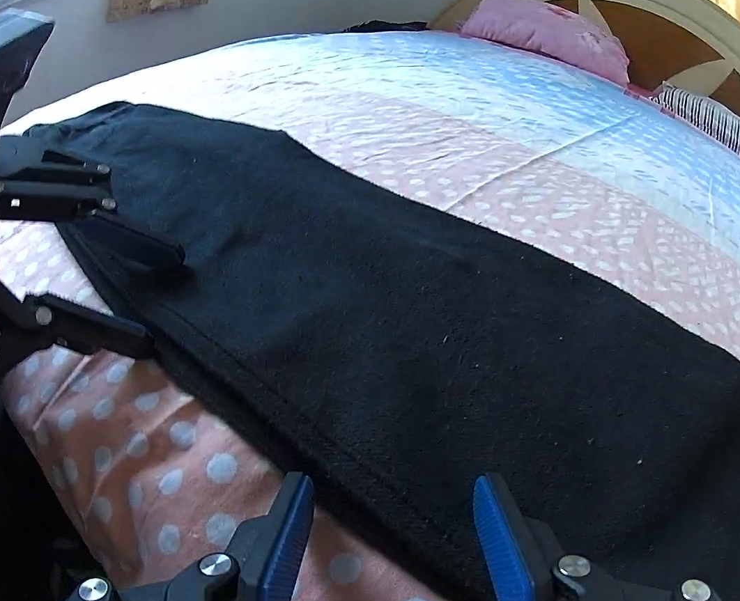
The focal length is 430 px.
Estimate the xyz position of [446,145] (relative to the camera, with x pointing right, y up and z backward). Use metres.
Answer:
(0.066, 0.139, -0.360)

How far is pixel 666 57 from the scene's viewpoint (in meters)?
1.193

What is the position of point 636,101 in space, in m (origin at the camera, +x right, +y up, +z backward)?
(0.735, 0.607, -0.957)

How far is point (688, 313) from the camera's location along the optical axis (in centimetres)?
20.4

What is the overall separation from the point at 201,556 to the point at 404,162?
29.2 cm

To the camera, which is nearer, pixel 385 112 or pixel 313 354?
pixel 313 354

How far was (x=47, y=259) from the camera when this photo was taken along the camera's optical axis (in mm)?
208

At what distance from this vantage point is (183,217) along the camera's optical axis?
0.224 m

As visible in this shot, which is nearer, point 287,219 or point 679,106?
point 287,219

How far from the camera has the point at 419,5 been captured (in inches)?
69.47

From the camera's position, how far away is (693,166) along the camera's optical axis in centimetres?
54.5

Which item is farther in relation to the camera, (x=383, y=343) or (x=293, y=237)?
(x=293, y=237)

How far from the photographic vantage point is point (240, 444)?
0.133 meters

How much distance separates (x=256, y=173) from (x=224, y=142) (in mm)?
57

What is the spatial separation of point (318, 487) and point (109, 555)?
84mm

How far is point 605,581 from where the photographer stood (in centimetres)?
5.8

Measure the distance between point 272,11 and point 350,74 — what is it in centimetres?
146.3
